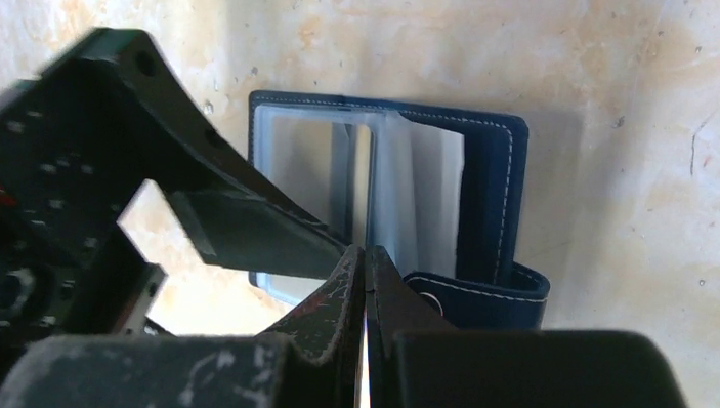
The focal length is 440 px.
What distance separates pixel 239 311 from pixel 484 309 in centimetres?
18.3

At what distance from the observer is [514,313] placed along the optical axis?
0.389 ft

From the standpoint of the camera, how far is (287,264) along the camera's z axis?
0.182 m

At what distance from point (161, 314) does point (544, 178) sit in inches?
11.17

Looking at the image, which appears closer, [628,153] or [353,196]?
[628,153]

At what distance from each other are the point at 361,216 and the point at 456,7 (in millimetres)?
87

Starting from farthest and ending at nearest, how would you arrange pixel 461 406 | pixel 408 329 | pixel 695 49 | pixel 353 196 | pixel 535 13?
1. pixel 353 196
2. pixel 535 13
3. pixel 695 49
4. pixel 408 329
5. pixel 461 406

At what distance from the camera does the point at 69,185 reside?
13.0 cm

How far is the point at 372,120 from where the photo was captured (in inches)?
6.78

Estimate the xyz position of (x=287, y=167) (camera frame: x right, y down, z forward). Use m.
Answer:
(-0.034, -0.017, 0.208)

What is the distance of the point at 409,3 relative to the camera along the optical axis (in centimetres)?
16.6

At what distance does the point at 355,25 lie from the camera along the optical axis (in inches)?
7.17

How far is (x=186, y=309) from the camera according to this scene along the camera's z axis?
30.2 centimetres

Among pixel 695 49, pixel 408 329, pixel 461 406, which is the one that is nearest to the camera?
pixel 461 406

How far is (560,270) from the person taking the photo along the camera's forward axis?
152mm

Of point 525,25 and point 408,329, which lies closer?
point 408,329

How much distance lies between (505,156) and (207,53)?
0.576 ft

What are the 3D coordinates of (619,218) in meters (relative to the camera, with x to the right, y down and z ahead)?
(0.083, 0.005, 0.138)

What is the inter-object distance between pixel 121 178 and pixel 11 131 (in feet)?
0.126

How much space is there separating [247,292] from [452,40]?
179 mm

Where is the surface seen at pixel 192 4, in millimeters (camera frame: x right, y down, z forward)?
(-91, -109, 241)

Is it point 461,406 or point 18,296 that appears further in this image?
point 18,296

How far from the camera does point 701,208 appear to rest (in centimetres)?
12.4
